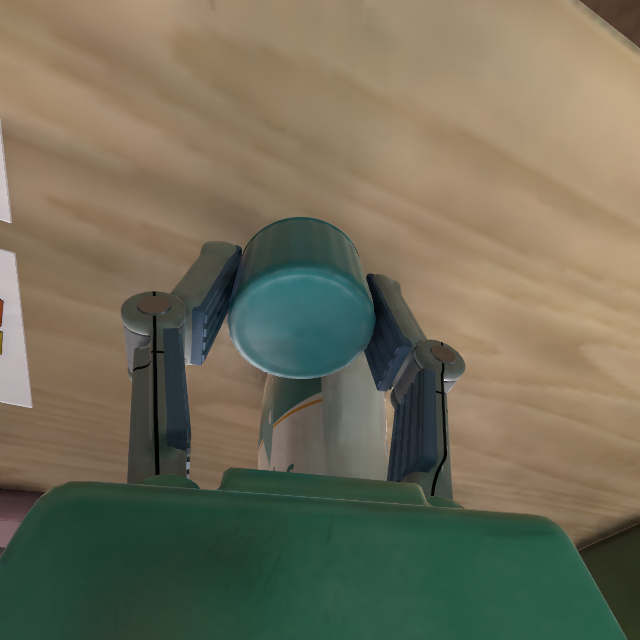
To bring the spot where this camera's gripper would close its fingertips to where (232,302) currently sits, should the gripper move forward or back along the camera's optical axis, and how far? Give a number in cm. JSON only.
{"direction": "back", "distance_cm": 2.3}

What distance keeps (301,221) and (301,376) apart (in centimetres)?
5.6

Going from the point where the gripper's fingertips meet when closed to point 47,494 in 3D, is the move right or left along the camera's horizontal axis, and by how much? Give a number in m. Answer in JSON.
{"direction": "left", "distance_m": 0.023}

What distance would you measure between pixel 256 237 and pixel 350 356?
55mm

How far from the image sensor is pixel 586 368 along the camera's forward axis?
281 millimetres

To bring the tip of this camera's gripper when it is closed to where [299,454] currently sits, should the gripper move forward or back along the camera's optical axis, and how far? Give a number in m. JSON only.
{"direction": "forward", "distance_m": 0.032}

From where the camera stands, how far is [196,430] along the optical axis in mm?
308

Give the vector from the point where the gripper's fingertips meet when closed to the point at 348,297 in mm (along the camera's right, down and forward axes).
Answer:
(16, 1, -23)

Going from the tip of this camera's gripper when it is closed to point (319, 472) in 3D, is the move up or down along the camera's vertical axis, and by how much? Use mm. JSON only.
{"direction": "down", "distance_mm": 73}

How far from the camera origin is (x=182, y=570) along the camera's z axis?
0.03 m

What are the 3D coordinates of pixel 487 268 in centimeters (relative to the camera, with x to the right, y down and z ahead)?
(10.8, -3.3, 21.7)

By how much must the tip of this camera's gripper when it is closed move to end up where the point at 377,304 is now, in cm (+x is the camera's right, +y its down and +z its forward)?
(2.8, 0.3, -0.7)

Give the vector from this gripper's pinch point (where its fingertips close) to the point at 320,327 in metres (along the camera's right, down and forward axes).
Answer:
(0.007, 0.011, -0.017)

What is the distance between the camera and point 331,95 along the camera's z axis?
0.16 m

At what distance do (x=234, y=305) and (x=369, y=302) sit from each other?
0.137 ft

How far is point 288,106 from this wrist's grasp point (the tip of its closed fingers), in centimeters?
9.8

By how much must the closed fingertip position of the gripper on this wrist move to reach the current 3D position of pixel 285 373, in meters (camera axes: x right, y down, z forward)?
(-0.005, 0.028, -0.005)

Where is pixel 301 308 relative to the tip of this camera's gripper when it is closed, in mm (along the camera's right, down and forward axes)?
(1, 5, -22)

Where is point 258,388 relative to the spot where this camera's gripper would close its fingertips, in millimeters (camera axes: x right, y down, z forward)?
(-43, 65, 150)

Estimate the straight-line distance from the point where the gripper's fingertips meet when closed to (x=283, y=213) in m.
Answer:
0.08
